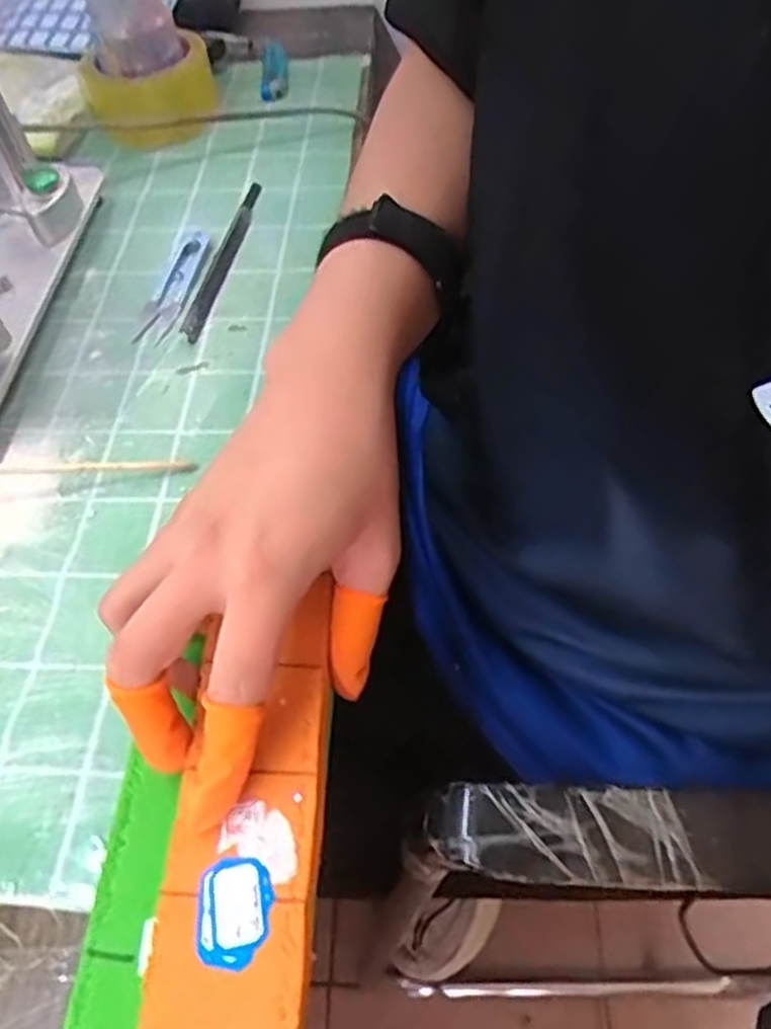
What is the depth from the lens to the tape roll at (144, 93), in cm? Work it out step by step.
Edge pixels: (88, 109), (214, 76)
Real size parallel to the image plane ≈ 10.6 cm
Size in pixels = √((214 − 88)² + (109 − 76)²) = 130 px
Focal length ≈ 750 px
Depth = focal length × real size / size in pixels = 750 × 10.6 / 130 = 61.2 cm
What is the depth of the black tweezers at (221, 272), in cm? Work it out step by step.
Edge pixels: (256, 183), (186, 340)
Real size parallel to the image plane ≈ 11.7 cm
Size in pixels = √((256 − 186)² + (340 − 183)²) = 172 px
Depth = focal length × real size / size in pixels = 750 × 11.7 / 172 = 51.0 cm
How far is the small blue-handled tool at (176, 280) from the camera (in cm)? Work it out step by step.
Edge pixels: (197, 230), (137, 341)
Real size parallel to the image plane ≈ 8.4 cm
Size in pixels = √((197 − 137)² + (341 − 230)²) = 126 px
Depth = focal length × real size / size in pixels = 750 × 8.4 / 126 = 50.0 cm
